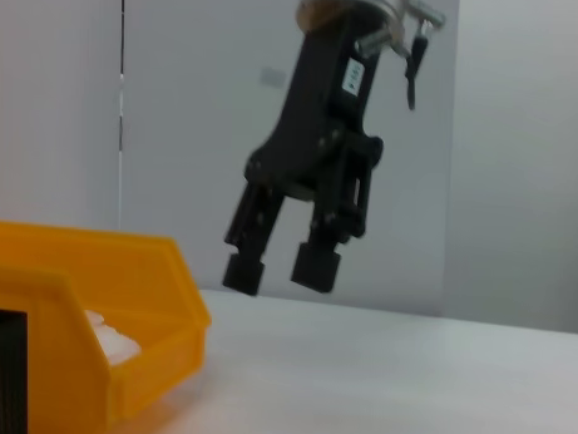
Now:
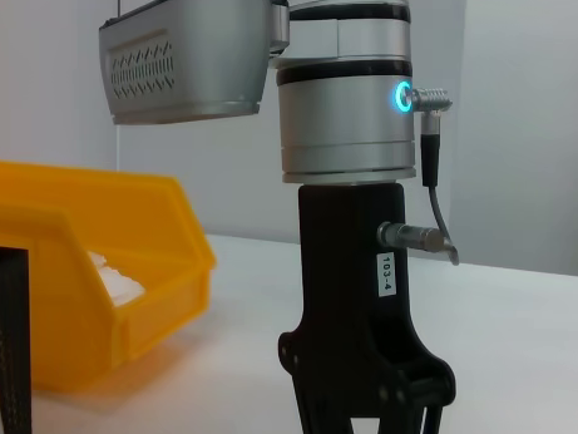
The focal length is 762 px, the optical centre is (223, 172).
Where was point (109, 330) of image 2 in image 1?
[104, 389]
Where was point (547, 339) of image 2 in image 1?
[535, 397]
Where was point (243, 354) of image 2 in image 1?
[237, 412]
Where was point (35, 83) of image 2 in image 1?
[40, 144]
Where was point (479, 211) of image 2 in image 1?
[482, 264]
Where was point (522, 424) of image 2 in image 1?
out of view
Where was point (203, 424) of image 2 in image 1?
out of view
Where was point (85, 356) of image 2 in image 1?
[81, 415]
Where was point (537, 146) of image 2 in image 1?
[537, 199]
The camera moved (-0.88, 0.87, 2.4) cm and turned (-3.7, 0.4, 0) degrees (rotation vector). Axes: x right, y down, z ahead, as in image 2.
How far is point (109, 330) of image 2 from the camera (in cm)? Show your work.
Same point in image 1: (104, 389)
Lens distortion: small
Corrected for the turn = (104, 389) rotated by (3.7, -0.4, 0) degrees = (100, 337)
Shift in x = 100 - 109 = -9 px, too small to triangulate
Depth by eye ~ 43.9 cm
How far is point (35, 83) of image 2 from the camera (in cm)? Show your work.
Same point in image 1: (40, 144)
Lens distortion: small
Corrected for the turn = (40, 144) rotated by (3.7, -0.4, 0) degrees = (34, 94)
Shift in y = 94 - 83 = 11 px
Pixels from centre = 94 - 172 = -78 px
Depth = (focal length * move down - pixels from centre * move ahead) / shift = (762 * 0.87 - (-78) * 2.4) / 11 = (662.94 - (-187.2)) / 11 = 850.14 / 11 = 77.3 cm
